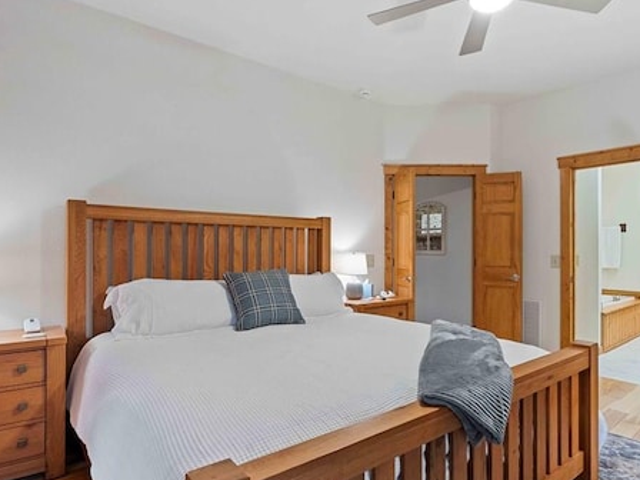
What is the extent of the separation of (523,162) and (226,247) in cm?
319

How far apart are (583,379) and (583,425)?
223 mm

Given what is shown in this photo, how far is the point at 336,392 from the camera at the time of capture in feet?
5.14

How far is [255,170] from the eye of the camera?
3.69 meters

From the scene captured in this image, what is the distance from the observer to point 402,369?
1.84 metres

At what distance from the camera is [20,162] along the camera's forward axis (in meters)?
2.70

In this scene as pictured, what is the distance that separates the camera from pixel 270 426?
132cm

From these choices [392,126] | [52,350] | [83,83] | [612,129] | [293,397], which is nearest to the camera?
[293,397]

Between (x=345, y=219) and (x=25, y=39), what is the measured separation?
2742 millimetres

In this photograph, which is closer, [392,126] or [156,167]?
[156,167]

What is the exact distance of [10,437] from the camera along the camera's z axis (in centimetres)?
233

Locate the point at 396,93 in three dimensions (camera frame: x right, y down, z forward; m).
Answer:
(0.76, -1.45, 4.39)

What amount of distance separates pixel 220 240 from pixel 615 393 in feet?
11.4

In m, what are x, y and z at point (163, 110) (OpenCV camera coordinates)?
(-1.10, -0.92, 3.21)

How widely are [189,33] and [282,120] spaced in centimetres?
100

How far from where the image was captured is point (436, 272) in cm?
589

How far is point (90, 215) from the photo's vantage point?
2792 millimetres

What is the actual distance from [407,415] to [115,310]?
79.7 inches

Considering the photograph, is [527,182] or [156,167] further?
[527,182]

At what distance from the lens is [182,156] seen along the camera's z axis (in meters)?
3.30

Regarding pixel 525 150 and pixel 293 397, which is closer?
pixel 293 397

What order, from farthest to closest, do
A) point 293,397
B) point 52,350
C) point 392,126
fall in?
point 392,126, point 52,350, point 293,397

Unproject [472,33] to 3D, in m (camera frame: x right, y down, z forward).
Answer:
(0.83, -1.12, 2.39)
